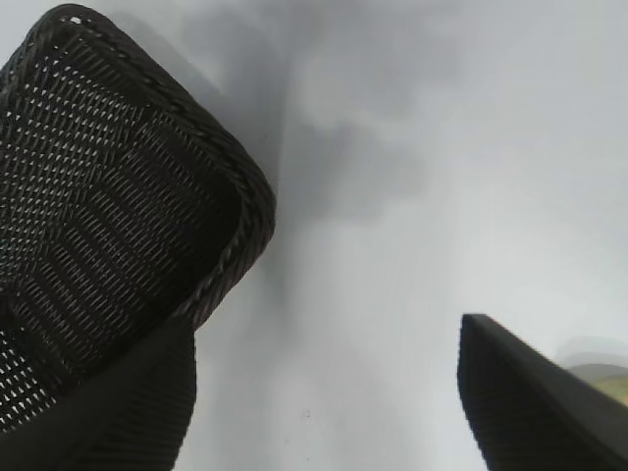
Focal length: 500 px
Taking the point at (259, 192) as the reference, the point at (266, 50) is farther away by 3 inches.
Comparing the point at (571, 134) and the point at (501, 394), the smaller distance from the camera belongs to the point at (501, 394).
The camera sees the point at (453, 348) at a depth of 12 inches.
